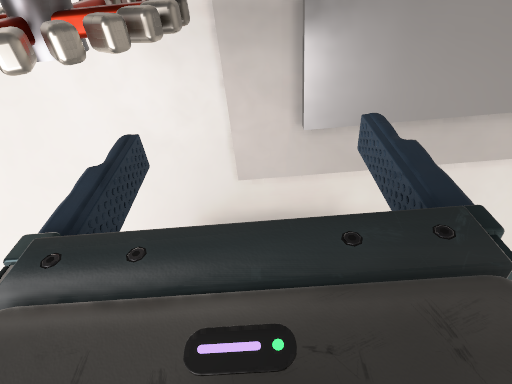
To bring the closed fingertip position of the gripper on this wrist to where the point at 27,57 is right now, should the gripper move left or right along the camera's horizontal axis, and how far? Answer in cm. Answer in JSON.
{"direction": "left", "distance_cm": 6.6}

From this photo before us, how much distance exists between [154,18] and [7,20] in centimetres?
5.9

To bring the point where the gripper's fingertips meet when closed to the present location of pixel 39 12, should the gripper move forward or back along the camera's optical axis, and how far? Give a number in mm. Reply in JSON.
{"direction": "back", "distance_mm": 36}

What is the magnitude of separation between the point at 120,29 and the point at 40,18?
0.169ft

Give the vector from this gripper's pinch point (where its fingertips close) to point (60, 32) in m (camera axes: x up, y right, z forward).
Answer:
(0.021, -0.055, -0.069)

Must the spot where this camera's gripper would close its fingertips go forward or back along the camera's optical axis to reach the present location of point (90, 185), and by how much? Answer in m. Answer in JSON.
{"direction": "back", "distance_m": 0.040}

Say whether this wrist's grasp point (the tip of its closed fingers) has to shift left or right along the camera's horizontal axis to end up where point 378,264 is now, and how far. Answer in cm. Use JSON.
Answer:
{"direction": "right", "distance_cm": 2.8}

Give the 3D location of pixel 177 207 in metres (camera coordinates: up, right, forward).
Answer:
(-0.019, -0.094, 0.374)

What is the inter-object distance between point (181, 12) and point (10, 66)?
72 mm

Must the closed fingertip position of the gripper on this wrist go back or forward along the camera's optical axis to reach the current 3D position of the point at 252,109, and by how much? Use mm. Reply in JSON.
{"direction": "forward", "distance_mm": 133}

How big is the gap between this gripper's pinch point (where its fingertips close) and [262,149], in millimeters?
161

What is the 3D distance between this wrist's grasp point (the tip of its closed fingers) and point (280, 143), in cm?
16.0

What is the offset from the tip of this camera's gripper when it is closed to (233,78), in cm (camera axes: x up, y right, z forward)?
(7.5, -1.7, 11.5)

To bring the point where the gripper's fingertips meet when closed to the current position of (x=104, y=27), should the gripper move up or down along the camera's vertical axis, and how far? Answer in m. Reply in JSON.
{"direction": "up", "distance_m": 0.027}

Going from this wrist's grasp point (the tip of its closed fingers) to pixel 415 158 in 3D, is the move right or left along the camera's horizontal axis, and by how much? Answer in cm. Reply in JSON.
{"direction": "right", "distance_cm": 6.3}

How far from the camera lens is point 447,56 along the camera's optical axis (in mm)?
258

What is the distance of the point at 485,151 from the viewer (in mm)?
327

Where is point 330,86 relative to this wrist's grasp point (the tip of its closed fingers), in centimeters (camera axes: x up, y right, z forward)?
(6.6, 6.8, 11.0)

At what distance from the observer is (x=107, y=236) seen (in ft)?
0.260

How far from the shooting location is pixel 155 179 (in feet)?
1.143
